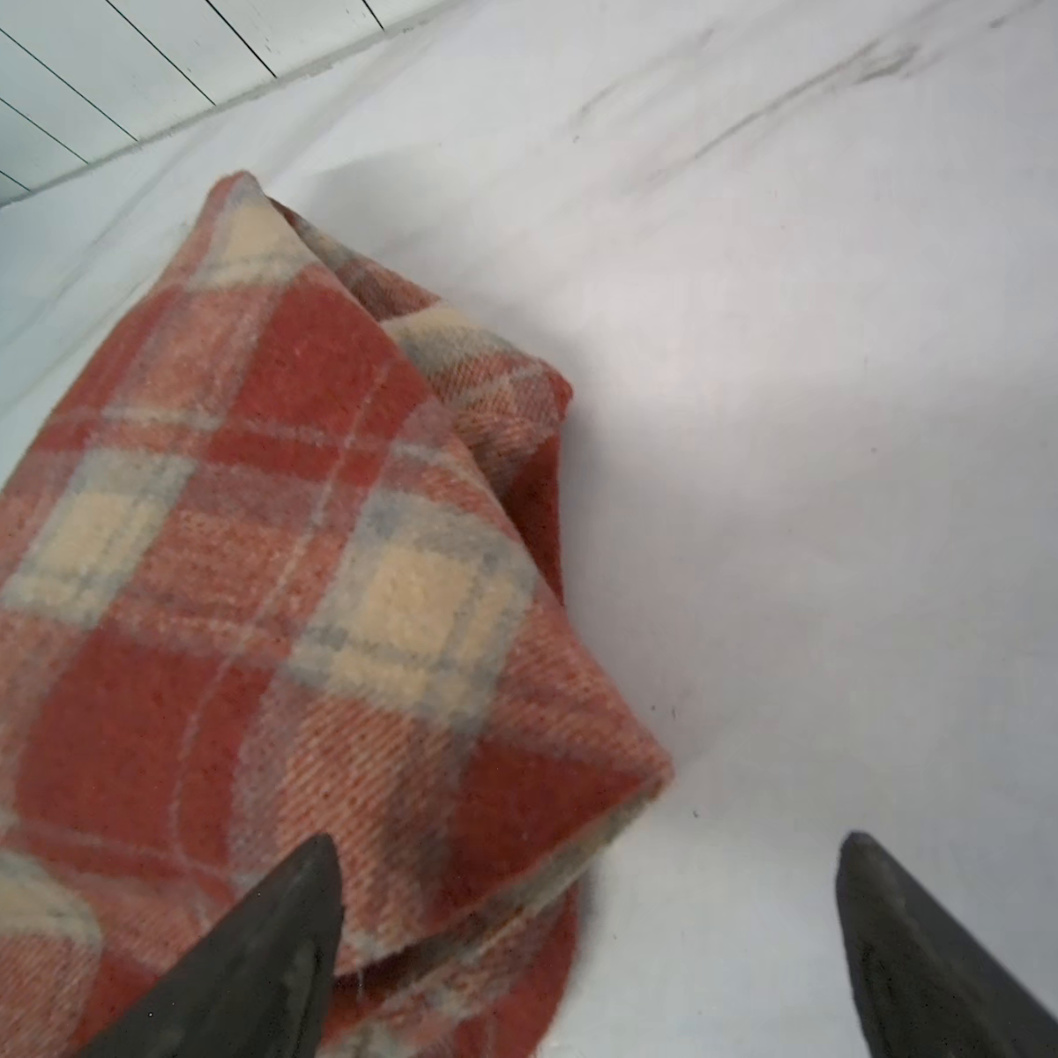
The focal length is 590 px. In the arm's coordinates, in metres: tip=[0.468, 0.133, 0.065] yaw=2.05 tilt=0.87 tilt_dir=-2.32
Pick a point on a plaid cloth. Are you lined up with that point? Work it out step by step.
Plaid cloth: at (236, 641)
Spot straight below the gripper: (668, 832)
Error right in the picture ≈ -0.087 m
Error up in the picture ≈ 0.037 m
Picture right, in the arm's axes = (cos(yaw), sin(yaw)) = (cos(2.05), sin(2.05)) = (-0.461, 0.887)
Picture up, in the arm's axes = (-sin(yaw), cos(yaw)) = (-0.887, -0.461)
Move = error right · picture right + error up · picture up = -0.087 · (-0.461, 0.887) + 0.037 · (-0.887, -0.461) = (0.007, -0.094) m
New position = tip + move = (0.468, 0.133) + (0.007, -0.094) = (0.475, 0.039) m
Distance to move = √(0.007² + (-0.094)²) = 0.094 m
Lined up (within 0.02 m)? 0.094 ≥ 0.02, so no
